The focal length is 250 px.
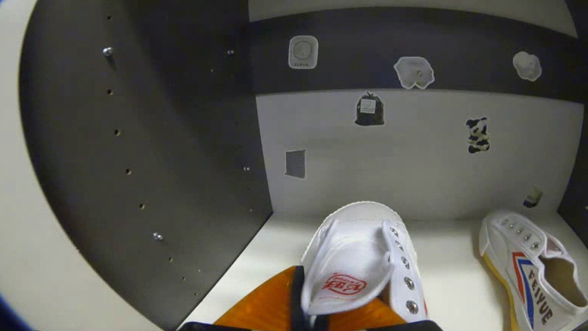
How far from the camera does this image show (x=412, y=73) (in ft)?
0.794

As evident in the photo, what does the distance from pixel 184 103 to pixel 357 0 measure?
0.238m

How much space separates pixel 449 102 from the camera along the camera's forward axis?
0.240m

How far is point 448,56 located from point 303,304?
305 millimetres

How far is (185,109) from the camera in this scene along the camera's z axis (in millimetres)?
199

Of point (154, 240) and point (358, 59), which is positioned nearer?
point (154, 240)

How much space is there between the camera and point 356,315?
0.279 feet

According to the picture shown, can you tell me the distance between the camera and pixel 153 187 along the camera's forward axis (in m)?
0.169

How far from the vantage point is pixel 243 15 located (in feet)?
0.846

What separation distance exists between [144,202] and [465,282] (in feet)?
1.069

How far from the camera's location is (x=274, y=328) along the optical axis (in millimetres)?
75

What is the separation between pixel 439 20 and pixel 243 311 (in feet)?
1.137

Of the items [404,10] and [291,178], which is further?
[291,178]

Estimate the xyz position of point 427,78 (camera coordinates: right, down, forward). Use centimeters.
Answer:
(15.7, -11.5, 23.8)

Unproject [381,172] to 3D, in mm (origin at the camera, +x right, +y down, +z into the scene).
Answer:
(117, 11, 310)

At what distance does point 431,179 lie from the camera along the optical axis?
0.951 ft

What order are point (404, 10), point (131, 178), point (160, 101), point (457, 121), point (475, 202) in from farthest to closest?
1. point (475, 202)
2. point (457, 121)
3. point (404, 10)
4. point (160, 101)
5. point (131, 178)

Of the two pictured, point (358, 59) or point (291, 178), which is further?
point (291, 178)

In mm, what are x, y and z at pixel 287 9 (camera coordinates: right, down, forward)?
(-11, -225, 251)

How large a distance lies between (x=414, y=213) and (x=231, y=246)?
259 mm

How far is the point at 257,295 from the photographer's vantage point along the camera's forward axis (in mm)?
105

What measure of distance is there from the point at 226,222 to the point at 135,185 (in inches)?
5.39

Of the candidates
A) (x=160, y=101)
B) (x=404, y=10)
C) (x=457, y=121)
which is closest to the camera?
(x=160, y=101)
